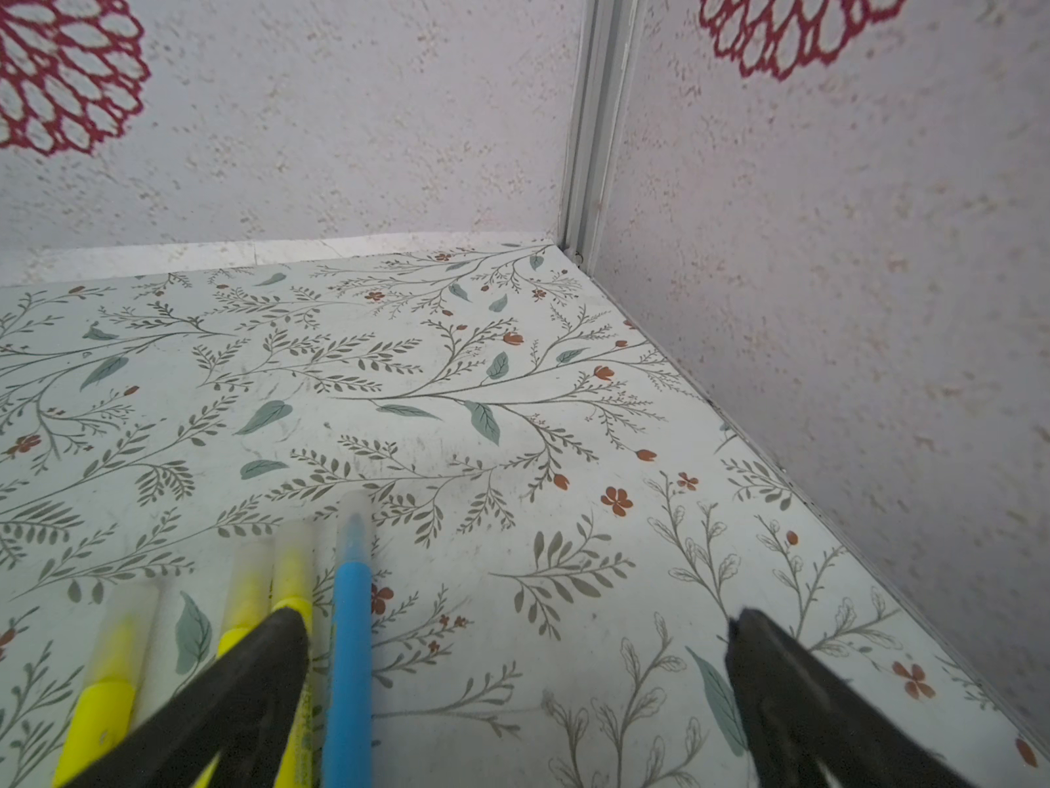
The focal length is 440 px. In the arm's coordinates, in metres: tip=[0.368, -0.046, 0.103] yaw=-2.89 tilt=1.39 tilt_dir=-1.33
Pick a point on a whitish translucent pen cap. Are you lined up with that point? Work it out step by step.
Whitish translucent pen cap: pixel (356, 534)
Going straight down, the gripper lands at: (509, 776)
Offset right in the image: about -0.075 m
Offset up in the image: about 0.081 m
Image right, in the arm's axes = (cos(yaw), sin(yaw)) = (cos(-2.89), sin(-2.89)) = (-0.969, -0.249)
Image up, in the arm's axes = (-sin(yaw), cos(yaw)) = (0.249, -0.969)
Move = offset right * image right + offset up * image up = -0.075 * (-0.969, -0.249) + 0.081 * (0.249, -0.969) = (0.093, -0.060) m
New position = tip + move = (0.368, -0.046) + (0.093, -0.060) = (0.461, -0.106) m
Distance to move = sqrt(0.093^2 + (-0.060)^2) = 0.111 m
Lined up (within 0.02 m)? 0.111 >= 0.02, so no
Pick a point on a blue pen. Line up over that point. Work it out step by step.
Blue pen: pixel (347, 743)
Going straight down, the gripper lands at: (509, 776)
Offset right in the image: about -0.055 m
Offset up in the image: about 0.005 m
Image right, in the arm's axes = (cos(yaw), sin(yaw)) = (cos(-2.89), sin(-2.89)) = (-0.969, -0.249)
Image up, in the arm's axes = (-sin(yaw), cos(yaw)) = (0.249, -0.969)
Move = offset right * image right + offset up * image up = -0.055 * (-0.969, -0.249) + 0.005 * (0.249, -0.969) = (0.055, 0.009) m
New position = tip + move = (0.368, -0.046) + (0.055, 0.009) = (0.423, -0.037) m
Distance to move = sqrt(0.055^2 + 0.009^2) = 0.056 m
Already lined up (within 0.02 m)? 0.056 >= 0.02, so no
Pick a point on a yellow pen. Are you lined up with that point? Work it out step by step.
Yellow pen: pixel (115, 666)
Going straight down, the gripper lands at: (509, 776)
Offset right in the image: about -0.144 m
Offset up in the image: about 0.024 m
Image right, in the arm's axes = (cos(yaw), sin(yaw)) = (cos(-2.89), sin(-2.89)) = (-0.969, -0.249)
Image up, in the arm's axes = (-sin(yaw), cos(yaw)) = (0.249, -0.969)
Move = offset right * image right + offset up * image up = -0.144 * (-0.969, -0.249) + 0.024 * (0.249, -0.969) = (0.146, 0.013) m
New position = tip + move = (0.368, -0.046) + (0.146, 0.013) = (0.514, -0.033) m
Distance to move = sqrt(0.146^2 + 0.013^2) = 0.147 m
Lined up (within 0.02 m)? 0.147 >= 0.02, so no
